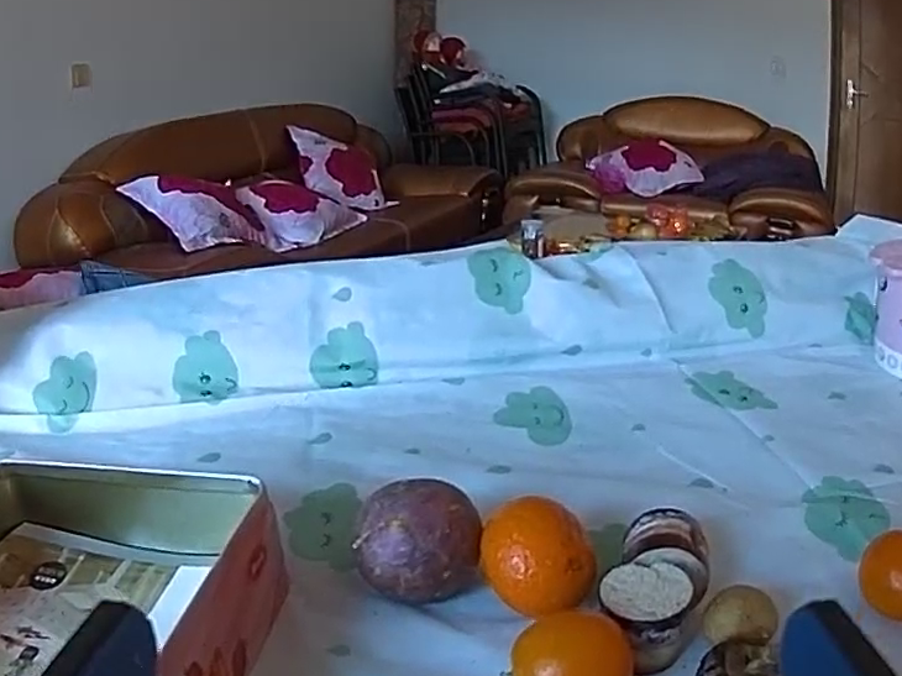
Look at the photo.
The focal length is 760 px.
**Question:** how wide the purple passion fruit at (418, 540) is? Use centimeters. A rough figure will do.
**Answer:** Approximately 5 cm.

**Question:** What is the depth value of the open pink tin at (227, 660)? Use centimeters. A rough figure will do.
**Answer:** The depth is 24 cm.

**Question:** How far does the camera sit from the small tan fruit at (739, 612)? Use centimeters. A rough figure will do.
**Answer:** Close to 25 cm.

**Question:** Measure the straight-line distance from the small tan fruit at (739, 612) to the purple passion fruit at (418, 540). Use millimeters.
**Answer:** They're about 118 mm apart.

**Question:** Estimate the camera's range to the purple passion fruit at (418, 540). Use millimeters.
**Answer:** Approximately 270 mm.

